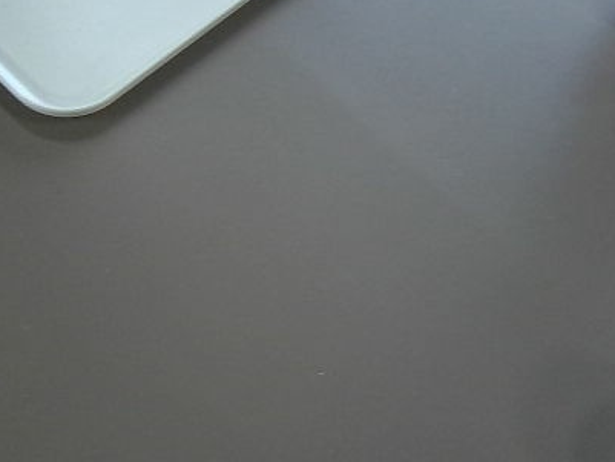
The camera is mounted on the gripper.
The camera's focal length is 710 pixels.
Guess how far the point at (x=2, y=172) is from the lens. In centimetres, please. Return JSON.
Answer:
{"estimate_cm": 37.6}
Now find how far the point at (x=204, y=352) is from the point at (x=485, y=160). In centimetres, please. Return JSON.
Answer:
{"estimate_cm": 20.3}
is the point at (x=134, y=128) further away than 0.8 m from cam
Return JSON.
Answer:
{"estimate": false}
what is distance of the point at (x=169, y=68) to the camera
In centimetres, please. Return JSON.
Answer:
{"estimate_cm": 41.5}
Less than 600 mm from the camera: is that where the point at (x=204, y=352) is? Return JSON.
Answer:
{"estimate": true}
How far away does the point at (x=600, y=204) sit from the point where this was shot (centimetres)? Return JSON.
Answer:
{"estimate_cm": 43.5}
